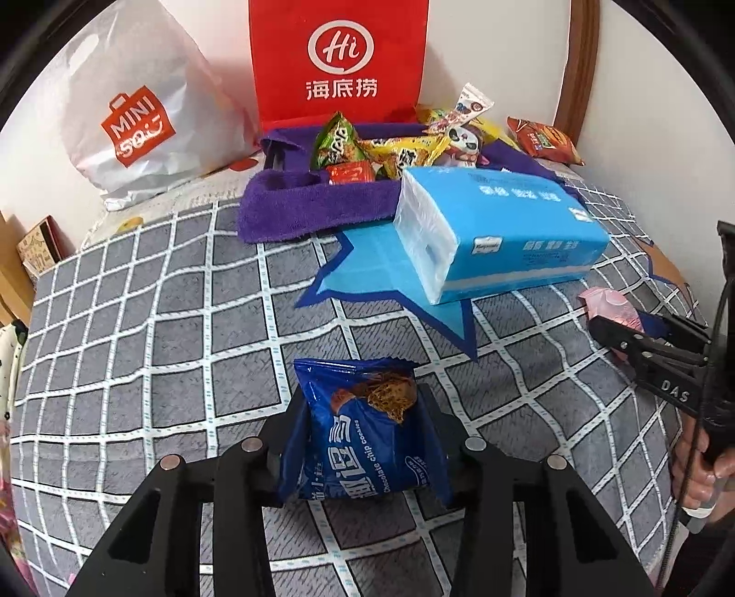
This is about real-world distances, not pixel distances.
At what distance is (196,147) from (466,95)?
0.328 metres

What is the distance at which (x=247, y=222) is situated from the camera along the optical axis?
196 mm

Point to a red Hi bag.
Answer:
(340, 60)

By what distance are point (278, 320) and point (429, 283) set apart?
0.095 m

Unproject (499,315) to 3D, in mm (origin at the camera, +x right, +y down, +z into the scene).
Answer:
(90, -2, 170)

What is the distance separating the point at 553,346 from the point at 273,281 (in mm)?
193

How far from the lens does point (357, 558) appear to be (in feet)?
0.285

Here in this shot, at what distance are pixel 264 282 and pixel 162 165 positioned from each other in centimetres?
26.9

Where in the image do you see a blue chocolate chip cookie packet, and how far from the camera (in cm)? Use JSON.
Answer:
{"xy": [368, 432], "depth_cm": 9.4}

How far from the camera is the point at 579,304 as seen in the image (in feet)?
0.588

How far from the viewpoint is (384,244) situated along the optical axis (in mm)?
205

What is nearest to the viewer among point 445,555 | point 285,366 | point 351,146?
point 445,555

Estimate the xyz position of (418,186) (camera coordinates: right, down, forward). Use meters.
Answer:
(0.035, -0.083, 0.161)

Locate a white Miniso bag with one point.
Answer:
[133,115]

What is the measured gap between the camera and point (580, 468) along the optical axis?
10.3 centimetres

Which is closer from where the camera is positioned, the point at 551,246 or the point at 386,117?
the point at 551,246

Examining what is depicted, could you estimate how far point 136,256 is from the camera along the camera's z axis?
0.630ft

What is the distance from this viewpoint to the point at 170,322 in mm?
157

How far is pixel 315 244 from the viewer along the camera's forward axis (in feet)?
0.658

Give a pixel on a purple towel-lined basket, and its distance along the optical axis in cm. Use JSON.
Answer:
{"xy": [313, 207], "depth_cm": 18.9}

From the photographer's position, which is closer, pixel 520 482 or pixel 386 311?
pixel 520 482
